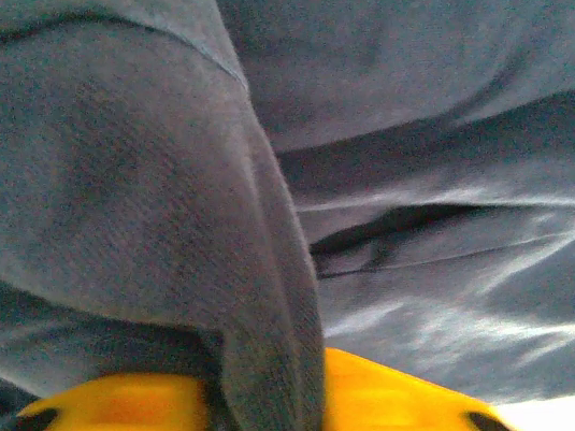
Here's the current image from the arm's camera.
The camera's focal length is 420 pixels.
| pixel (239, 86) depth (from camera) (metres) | 0.081 |
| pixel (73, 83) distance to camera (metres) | 0.063 |
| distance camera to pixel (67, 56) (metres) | 0.063 |
